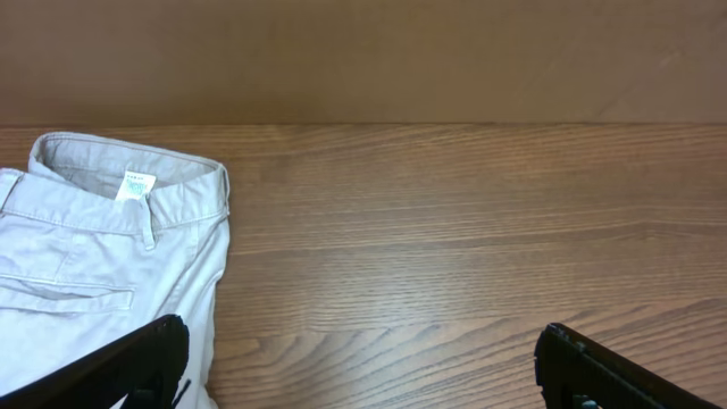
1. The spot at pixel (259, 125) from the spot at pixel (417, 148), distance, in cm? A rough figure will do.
Approximately 20 cm.
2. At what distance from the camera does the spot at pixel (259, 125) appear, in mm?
The depth is 463 mm.
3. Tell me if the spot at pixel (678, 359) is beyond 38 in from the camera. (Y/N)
N
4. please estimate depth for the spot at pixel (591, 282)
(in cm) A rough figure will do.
Close to 44 cm.
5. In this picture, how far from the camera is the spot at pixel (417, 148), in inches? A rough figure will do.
19 in.
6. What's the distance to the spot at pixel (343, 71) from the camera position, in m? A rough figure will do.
The camera is 0.38 m from the spot at pixel (343, 71).
